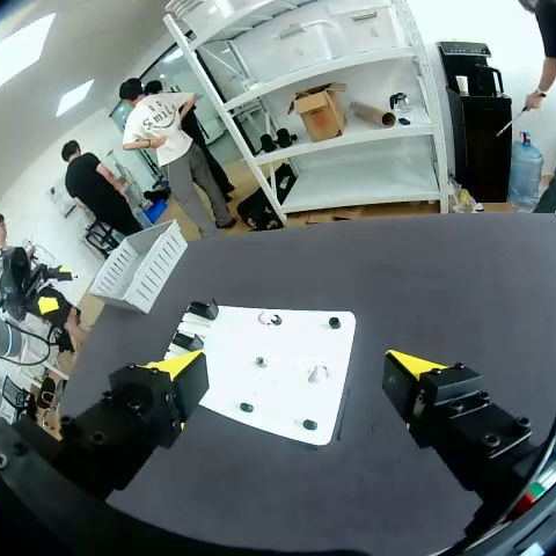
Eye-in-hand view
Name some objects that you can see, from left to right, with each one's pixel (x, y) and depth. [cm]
- white plastic basket: [132, 277], 62.0 cm
- black plastic part: [180, 339], 33.6 cm
- black plastic part: [210, 311], 35.5 cm
- black backpack: [256, 211], 181.2 cm
- white board: [279, 372], 27.4 cm
- cardboard box: [319, 108], 103.6 cm
- white metal shelf: [358, 130], 112.0 cm
- white metal shelf: [359, 183], 154.0 cm
- cardboard tube: [385, 118], 104.9 cm

